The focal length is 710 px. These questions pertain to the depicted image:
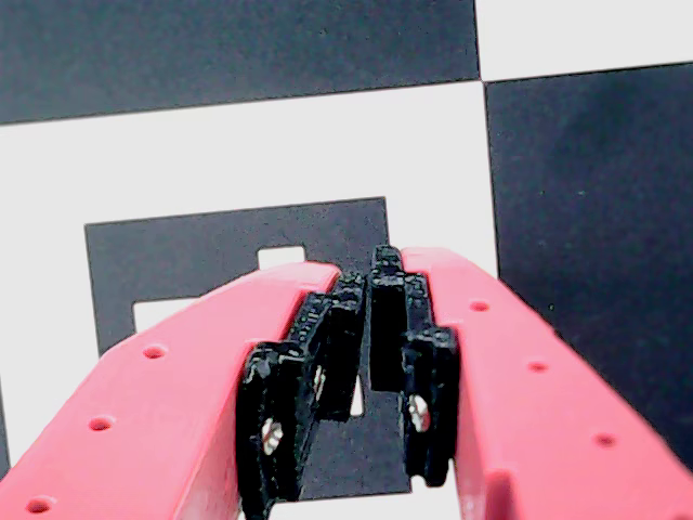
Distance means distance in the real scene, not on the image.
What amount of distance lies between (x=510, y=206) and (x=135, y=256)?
0.139 feet

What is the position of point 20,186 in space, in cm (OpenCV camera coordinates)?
(-4.1, -0.8, 8.0)

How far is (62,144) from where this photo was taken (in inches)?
3.11

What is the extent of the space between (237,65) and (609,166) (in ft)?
0.138

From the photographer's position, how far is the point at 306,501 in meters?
0.081

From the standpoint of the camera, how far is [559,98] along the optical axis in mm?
76

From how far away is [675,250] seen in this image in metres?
0.076

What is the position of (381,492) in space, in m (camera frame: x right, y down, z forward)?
(0.001, 0.027, 0.081)

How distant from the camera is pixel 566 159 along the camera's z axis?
76 mm

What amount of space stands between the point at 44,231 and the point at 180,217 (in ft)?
0.054

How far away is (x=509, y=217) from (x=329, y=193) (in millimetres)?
20

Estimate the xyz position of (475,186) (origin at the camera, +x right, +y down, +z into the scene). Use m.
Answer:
(0.011, -0.007, 0.077)

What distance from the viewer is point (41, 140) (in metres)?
0.079

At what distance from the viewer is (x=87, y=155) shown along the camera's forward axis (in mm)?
79

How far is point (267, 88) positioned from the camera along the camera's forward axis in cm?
7.7

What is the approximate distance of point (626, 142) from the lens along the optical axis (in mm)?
76

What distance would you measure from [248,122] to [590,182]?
3.8cm
